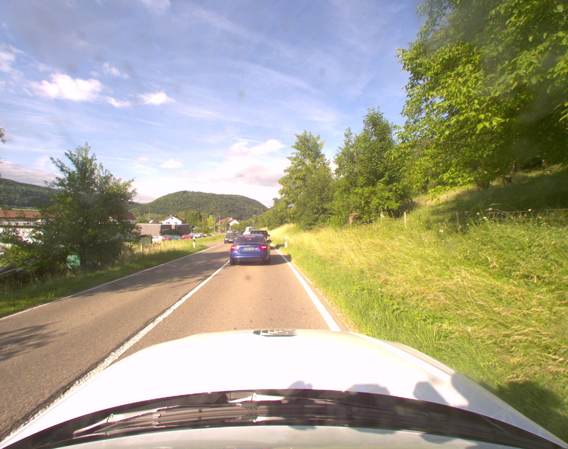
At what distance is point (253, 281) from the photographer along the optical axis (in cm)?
786

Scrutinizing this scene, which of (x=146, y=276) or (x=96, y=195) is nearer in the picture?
(x=146, y=276)

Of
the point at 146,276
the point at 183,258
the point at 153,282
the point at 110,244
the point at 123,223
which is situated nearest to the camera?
the point at 153,282

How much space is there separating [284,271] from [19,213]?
31.9 ft

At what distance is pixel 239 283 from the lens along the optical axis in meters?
7.45

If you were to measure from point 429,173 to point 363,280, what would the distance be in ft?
13.4

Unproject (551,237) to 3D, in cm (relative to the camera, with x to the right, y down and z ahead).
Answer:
(543, 27, 562)

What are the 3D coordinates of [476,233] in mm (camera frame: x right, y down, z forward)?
(5214, 248, 7407)

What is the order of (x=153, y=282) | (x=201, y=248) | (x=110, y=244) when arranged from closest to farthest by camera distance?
(x=153, y=282) → (x=110, y=244) → (x=201, y=248)

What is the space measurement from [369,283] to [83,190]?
1157 cm

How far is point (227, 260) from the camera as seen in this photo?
13666 millimetres

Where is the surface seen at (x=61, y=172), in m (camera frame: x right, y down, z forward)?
(-9.38, -2.15, 10.61)

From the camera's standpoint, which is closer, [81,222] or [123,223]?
[81,222]

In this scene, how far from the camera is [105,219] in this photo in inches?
462

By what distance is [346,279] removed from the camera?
22.8 feet

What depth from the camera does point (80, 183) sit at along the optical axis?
10861 millimetres

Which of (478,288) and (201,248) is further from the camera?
(201,248)

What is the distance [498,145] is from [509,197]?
8015 millimetres

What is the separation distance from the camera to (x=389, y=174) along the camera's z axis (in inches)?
641

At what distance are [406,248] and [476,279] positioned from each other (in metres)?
3.79

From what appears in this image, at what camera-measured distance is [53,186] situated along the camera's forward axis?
10.5 m

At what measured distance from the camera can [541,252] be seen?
569 cm

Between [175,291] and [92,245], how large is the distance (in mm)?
7172
